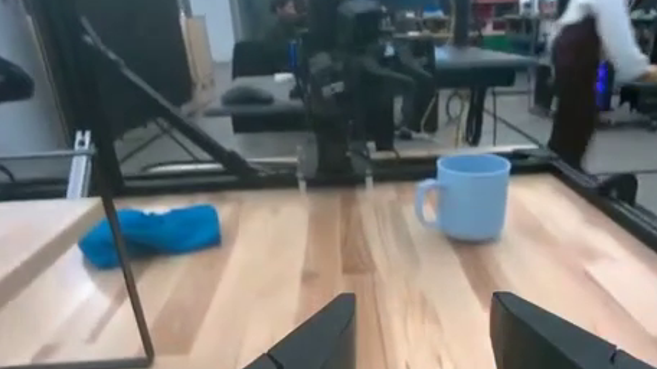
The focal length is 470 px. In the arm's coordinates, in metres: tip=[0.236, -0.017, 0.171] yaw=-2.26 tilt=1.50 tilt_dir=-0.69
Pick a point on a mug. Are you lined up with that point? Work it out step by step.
Mug: at (468, 183)
Spot straight below the gripper: below the picture
Offset right in the picture: about 0.091 m
Offset up in the picture: about 0.409 m
Picture right, in the arm's axes = (cos(yaw), sin(yaw)) = (cos(-2.26), sin(-2.26)) = (-0.636, -0.772)
Picture up, in the arm's axes = (-sin(yaw), cos(yaw)) = (0.772, -0.636)
Move = offset right * picture right + offset up * picture up = 0.091 * (-0.636, -0.772) + 0.409 * (0.772, -0.636) = (0.258, -0.330) m
Goal = tip + move = (0.236, -0.017) + (0.258, -0.330) = (0.494, -0.347) m
Distance to move = sqrt(0.258^2 + (-0.330)^2) = 0.419 m
Lined up (within 0.02 m)? 0.419 >= 0.02, so no
